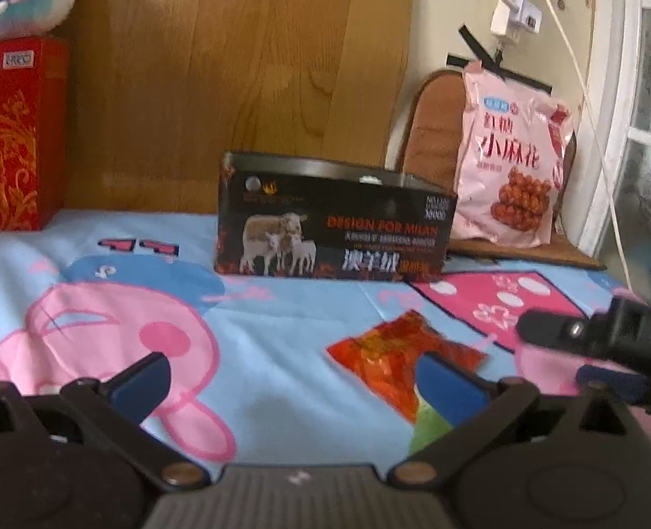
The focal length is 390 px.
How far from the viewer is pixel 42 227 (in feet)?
1.06

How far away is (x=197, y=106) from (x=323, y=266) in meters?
0.26

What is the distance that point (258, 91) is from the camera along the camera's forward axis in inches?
16.77

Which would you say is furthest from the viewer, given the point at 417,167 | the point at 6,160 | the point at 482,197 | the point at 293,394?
the point at 417,167

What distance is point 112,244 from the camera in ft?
1.02

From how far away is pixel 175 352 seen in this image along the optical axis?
0.657 feet

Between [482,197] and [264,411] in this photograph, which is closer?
[264,411]

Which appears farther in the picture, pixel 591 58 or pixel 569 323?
pixel 591 58

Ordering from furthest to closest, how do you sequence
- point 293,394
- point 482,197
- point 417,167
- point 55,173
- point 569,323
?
point 417,167 → point 482,197 → point 55,173 → point 293,394 → point 569,323

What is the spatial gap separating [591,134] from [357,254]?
0.58m

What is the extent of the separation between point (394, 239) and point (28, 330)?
0.904 ft

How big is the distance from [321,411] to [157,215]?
30.2cm

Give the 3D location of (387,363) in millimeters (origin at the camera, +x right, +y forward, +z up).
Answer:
(35, 215, -55)

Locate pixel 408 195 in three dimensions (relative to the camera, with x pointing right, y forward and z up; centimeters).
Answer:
(6.7, 30.9, 5.5)

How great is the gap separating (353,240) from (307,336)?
0.335ft

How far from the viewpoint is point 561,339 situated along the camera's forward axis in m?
0.14

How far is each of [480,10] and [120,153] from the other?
1.749ft

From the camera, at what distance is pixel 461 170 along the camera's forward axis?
0.47 metres

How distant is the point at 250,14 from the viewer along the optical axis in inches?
14.85

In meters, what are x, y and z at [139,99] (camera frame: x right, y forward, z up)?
(-0.212, 0.389, 0.192)

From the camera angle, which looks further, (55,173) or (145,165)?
(145,165)

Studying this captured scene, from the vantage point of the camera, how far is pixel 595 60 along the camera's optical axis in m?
0.53

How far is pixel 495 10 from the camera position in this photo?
0.44m
